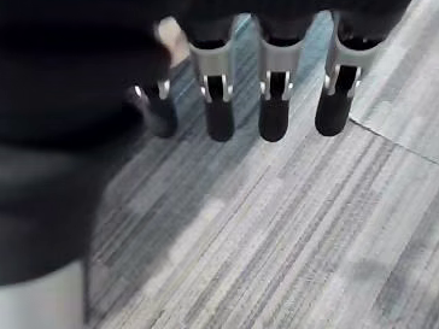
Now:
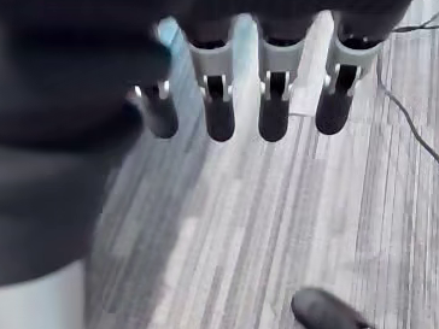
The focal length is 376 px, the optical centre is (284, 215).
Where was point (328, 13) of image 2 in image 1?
on the gripper
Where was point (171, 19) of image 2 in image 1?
on the gripper
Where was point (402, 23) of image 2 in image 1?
on the gripper
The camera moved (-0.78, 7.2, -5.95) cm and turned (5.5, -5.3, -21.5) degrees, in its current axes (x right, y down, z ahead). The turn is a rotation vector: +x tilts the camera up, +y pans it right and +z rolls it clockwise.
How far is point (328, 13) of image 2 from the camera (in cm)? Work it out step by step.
In image 1: it moves with the camera, so can't triangulate
Depth by eye ≈ 7.6 cm
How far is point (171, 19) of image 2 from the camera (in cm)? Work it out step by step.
In image 1: it moves with the camera, so can't triangulate
Depth by eye ≈ 9.2 cm
